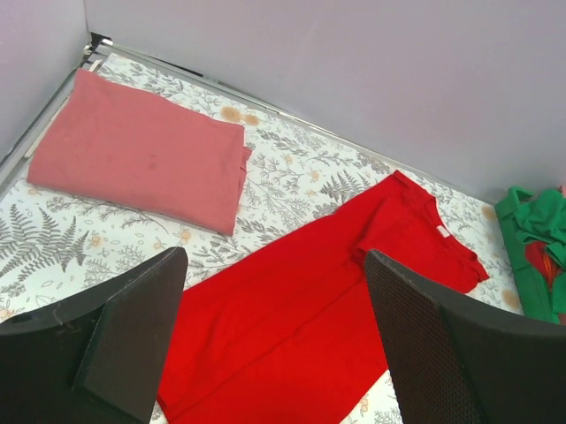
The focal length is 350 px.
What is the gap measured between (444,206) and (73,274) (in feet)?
2.269

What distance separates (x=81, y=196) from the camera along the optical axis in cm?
47.5

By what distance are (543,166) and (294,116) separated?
1.780 feet

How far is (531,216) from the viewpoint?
680 mm

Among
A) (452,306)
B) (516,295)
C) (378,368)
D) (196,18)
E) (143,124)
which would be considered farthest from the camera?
(516,295)

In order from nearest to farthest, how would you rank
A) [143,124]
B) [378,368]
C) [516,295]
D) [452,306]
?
[452,306] → [378,368] → [143,124] → [516,295]

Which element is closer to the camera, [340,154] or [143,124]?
[143,124]

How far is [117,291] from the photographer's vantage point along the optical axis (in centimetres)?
9.6

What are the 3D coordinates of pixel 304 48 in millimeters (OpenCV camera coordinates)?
(50, -294, 607)

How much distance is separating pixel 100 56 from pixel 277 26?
0.322 meters

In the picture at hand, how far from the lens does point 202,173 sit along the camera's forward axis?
0.533 meters

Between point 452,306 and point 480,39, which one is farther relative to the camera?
point 480,39

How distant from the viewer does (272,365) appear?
0.452 meters

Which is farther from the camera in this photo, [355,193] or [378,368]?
[355,193]

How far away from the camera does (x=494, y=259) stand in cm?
71.2

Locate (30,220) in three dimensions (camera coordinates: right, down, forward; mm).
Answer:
(-313, 6, 437)

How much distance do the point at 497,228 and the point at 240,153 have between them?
0.598 metres

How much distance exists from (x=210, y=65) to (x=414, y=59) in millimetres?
372

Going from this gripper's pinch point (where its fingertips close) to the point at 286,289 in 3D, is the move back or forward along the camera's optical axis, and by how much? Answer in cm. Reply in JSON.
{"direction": "forward", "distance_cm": 35.9}

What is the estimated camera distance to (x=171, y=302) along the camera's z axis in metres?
0.133

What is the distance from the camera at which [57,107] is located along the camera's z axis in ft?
1.796

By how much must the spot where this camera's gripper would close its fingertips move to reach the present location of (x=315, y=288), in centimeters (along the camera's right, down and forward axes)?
(6.1, 9.3, 37.8)

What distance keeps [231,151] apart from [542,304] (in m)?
0.624

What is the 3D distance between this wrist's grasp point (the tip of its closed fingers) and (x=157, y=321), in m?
0.053

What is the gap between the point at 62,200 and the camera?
0.462m

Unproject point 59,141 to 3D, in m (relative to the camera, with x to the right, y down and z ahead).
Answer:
(-0.294, -0.100, 0.467)

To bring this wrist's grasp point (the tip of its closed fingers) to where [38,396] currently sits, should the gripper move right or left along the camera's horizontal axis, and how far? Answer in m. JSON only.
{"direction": "left", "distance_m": 0.042}
